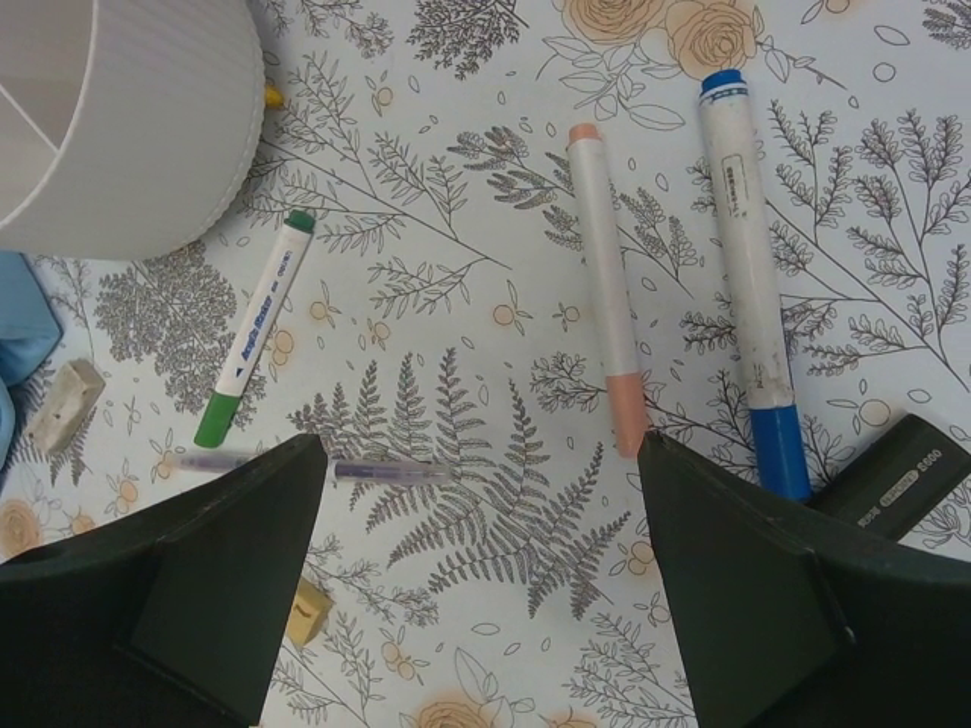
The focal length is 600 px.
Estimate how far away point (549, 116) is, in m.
0.23
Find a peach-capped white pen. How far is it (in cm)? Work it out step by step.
Location: (587, 155)
Opposite edges: (582, 125), (635, 456)
Apparent size = sqrt((635 - 582)^2 + (456 - 125)^2) = 335 px
Physical size ≈ 12.1 cm
Depth = focal length * physical size / apparent size = 600 * 12.1 / 335 = 21.7 cm
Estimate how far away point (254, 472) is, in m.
0.11
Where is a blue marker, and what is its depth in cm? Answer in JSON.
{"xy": [725, 112], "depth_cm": 19.3}
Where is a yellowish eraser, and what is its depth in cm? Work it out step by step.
Location: (311, 605)
Opposite edges: (294, 643), (317, 588)
Apparent size = sqrt((317 - 294)^2 + (643 - 588)^2) = 60 px
Physical size ≈ 2.5 cm
Depth = focal length * physical size / apparent size = 600 * 2.5 / 60 = 25.0 cm
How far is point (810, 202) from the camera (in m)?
0.20
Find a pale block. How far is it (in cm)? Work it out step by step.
Location: (72, 395)
Opposite edges: (39, 449), (90, 363)
Apparent size = sqrt((90 - 39)^2 + (449 - 363)^2) = 100 px
Physical size ≈ 5.7 cm
Depth = focal length * physical size / apparent size = 600 * 5.7 / 100 = 34.2 cm
